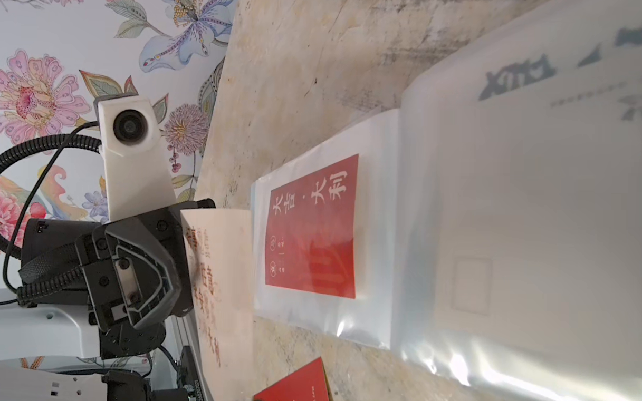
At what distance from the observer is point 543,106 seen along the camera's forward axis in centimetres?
15.2

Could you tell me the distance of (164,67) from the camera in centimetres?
59.5

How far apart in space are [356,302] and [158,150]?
0.158m

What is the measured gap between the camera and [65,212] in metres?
0.585

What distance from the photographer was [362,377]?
0.806 ft

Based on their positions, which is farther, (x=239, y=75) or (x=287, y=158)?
(x=239, y=75)

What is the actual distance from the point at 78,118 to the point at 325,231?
52.0cm

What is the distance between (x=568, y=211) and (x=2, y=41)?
26.96 inches

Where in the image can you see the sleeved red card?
(313, 230)

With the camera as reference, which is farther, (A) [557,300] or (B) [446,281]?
(B) [446,281]

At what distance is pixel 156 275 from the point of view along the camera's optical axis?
179mm

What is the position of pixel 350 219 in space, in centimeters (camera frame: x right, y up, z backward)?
(1.8, -1.3, -25.4)

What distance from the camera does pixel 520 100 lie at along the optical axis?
6.27 inches

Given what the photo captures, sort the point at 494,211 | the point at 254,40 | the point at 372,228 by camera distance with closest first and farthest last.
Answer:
the point at 494,211 → the point at 372,228 → the point at 254,40

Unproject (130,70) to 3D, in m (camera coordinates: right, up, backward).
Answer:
(-0.327, 0.209, -0.567)

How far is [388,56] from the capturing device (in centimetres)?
27.4

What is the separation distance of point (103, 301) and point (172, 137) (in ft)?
1.654

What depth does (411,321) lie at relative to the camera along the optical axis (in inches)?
7.43
